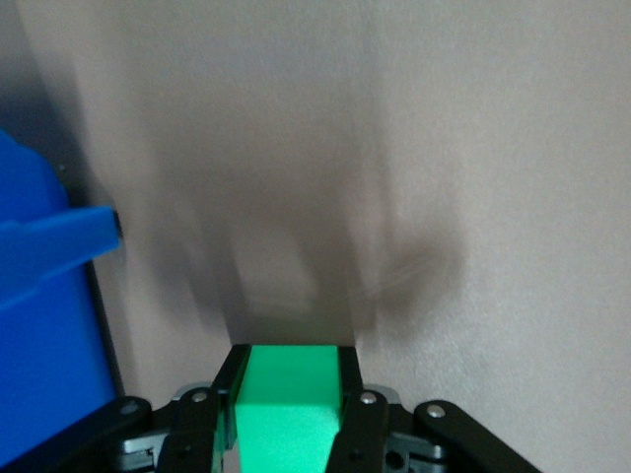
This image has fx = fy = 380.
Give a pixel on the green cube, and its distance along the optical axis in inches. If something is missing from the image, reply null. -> [291, 408], 5 inches
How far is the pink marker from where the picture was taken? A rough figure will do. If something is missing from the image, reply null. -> null
